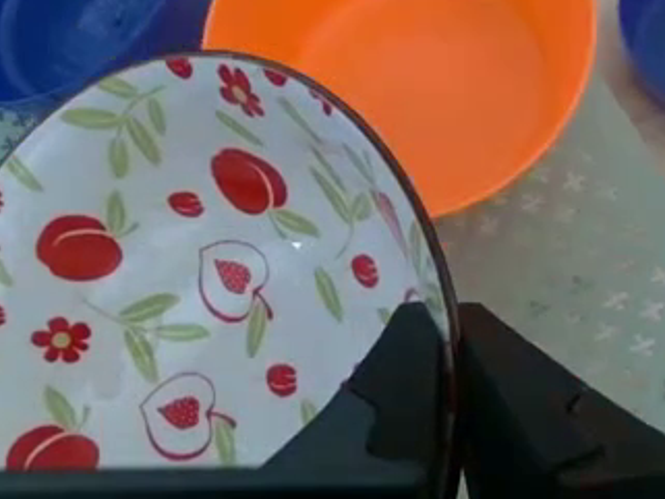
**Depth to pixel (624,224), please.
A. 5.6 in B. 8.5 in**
B

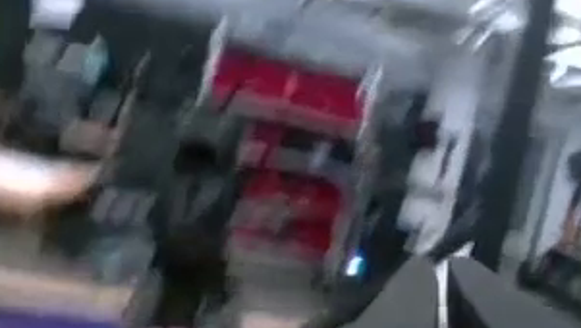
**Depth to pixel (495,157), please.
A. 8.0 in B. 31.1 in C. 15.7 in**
B

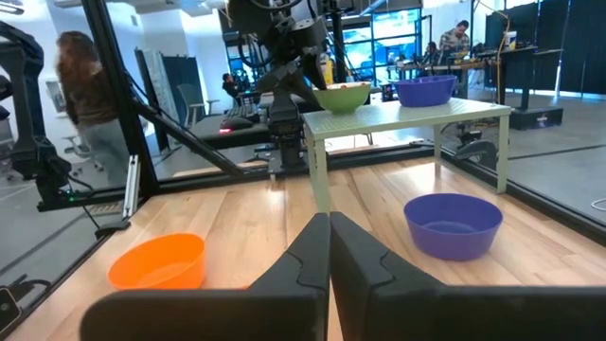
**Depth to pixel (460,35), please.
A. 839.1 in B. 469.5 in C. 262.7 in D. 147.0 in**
D

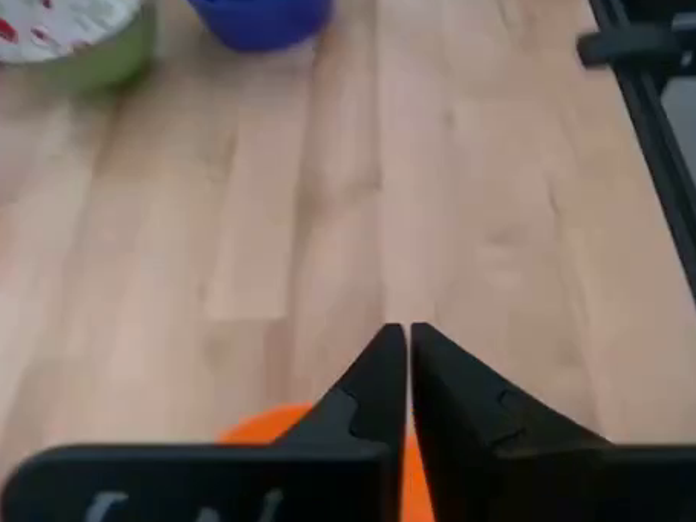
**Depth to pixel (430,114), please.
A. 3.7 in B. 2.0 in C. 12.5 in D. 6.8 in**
C

